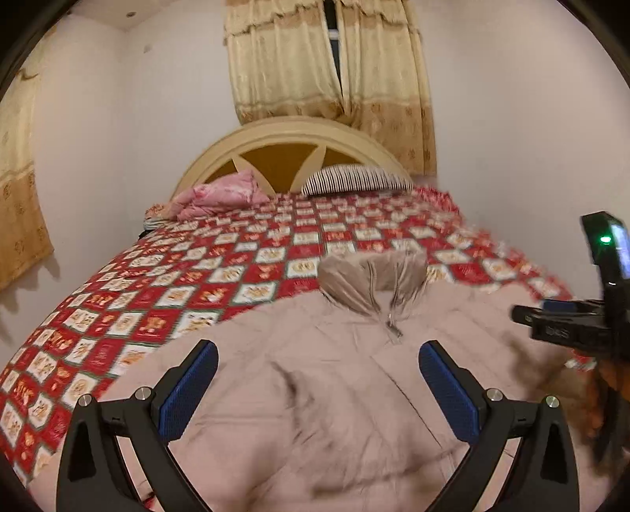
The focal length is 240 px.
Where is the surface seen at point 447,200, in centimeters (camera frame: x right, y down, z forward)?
(81.6, -45.4, 137.7)

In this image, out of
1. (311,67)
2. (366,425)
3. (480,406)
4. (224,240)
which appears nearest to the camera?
(480,406)

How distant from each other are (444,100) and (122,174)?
2709mm

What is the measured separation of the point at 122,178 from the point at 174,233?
1.380m

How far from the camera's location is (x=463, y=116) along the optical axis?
1.360 meters

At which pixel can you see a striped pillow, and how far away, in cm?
[354,181], 125.1 cm

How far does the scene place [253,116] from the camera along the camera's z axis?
139.0 centimetres

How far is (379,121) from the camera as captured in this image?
4.618 ft

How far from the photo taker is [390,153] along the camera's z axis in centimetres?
148.6

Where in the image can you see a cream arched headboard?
[284, 154]

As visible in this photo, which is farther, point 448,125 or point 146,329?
point 448,125

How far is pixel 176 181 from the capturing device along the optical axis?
1.554m

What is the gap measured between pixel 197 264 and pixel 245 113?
51.89 inches

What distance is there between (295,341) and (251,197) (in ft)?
3.622

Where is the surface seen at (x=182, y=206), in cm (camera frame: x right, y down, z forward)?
(-77.2, -36.1, 117.5)

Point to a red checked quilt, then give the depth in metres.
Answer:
(158, 299), 0.450 metres

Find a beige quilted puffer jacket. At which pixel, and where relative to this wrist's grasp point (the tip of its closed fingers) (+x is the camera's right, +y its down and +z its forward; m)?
[335, 378], offset (0.015, 0.070, 0.091)

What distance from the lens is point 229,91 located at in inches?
51.75

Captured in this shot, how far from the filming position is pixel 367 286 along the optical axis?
35.6 cm

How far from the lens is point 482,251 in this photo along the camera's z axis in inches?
22.31

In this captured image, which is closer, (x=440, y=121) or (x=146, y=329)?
(x=146, y=329)
